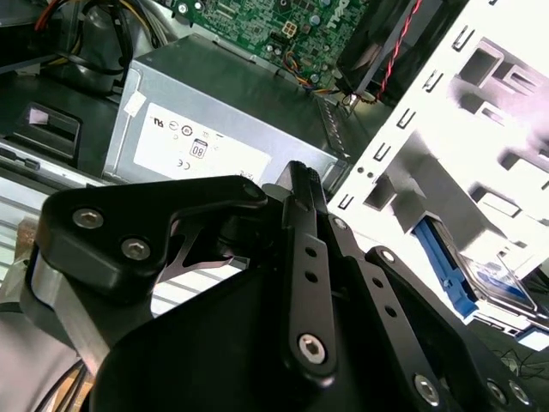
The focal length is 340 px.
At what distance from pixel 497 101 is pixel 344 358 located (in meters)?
0.36

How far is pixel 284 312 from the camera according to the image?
6.8cm

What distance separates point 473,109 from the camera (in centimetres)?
32.4

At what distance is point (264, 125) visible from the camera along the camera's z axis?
0.20m

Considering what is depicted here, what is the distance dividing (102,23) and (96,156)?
5.75 inches

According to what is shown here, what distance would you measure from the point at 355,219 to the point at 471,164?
14.2 centimetres

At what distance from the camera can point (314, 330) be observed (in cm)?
6.6

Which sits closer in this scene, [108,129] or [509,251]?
[108,129]

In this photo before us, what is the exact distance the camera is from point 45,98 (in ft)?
0.98

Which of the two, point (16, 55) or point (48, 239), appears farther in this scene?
point (16, 55)

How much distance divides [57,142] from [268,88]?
0.511 ft

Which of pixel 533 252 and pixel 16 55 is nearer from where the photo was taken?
pixel 16 55

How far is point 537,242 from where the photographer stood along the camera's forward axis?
43.8 centimetres

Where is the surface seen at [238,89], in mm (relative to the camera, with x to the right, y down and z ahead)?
(-24, -77, 229)

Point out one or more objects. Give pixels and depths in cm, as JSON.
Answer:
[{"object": "disk", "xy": [493, 287], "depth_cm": 30.6}, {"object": "power supply", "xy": [223, 112], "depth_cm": 19.7}]

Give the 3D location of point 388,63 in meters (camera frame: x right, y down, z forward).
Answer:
(0.060, -0.074, 0.176)

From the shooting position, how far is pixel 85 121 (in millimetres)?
300

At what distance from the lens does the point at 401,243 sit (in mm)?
443
